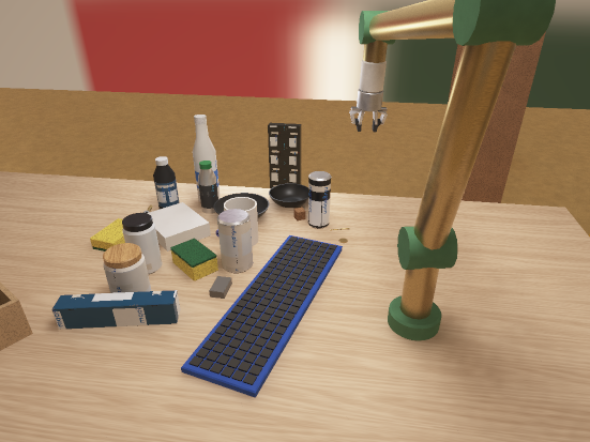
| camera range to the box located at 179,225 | 102.7 cm |
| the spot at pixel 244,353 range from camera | 70.2 cm |
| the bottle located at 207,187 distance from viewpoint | 111.9 cm |
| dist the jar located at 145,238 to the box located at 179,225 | 15.7 cm |
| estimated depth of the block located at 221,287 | 85.4 cm |
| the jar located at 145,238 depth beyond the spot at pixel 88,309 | 11.5 cm |
